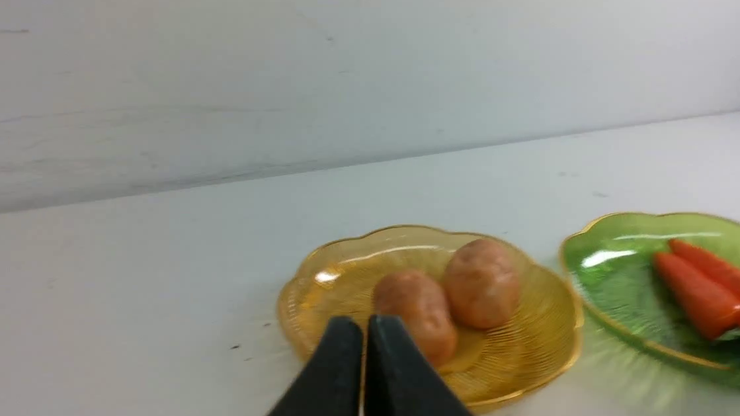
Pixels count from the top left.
- Estimate the camera's range to the green plate at <614, 282>. (Unit: centimetres) Reply in plain English.
- In camera coordinates, the green plate at <614, 282> has a depth of 57.5cm.
- How far from pixel <513, 10> is the amber plate at <522, 348> in centimetres? Reply in plain English.
- Taking depth into account, the amber plate at <522, 348> and pixel <513, 10> are 50.0cm apart.
- Looking at this photo, what's the depth of pixel <85, 123> in centimetres? Reply in plain English.
- Pixel <85, 123> sits 70.4cm from the camera.
- camera to the carrots at <697, 296> distance pls
(Unit: centimetres) Reply in plain English.
- The estimated depth of the carrots at <697, 296> from the camera is 51.4cm.
